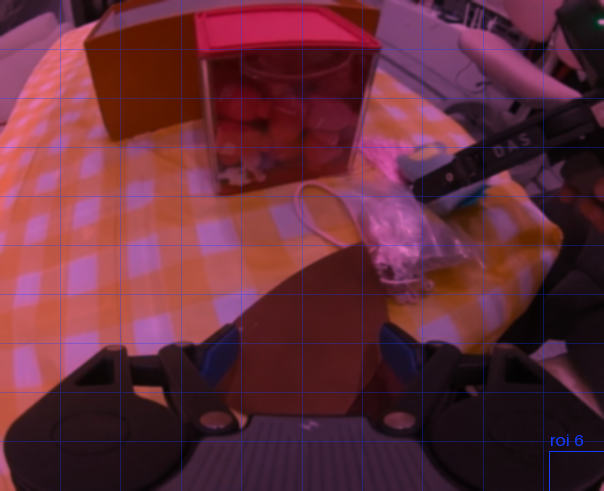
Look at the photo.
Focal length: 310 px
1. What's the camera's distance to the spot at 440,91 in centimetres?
126.3 centimetres
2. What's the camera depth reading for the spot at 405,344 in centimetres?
11.2 centimetres
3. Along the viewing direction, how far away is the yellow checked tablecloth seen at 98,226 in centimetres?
20.7 centimetres
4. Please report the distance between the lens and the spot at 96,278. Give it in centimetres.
18.3 centimetres
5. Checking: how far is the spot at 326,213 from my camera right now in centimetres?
23.1 centimetres
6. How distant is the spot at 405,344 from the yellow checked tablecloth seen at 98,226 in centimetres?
22.6 centimetres
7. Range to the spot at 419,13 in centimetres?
129.4 centimetres
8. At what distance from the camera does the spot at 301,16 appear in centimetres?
20.3 centimetres
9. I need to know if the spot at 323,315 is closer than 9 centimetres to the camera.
no
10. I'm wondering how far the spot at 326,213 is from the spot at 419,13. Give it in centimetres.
177.5 centimetres
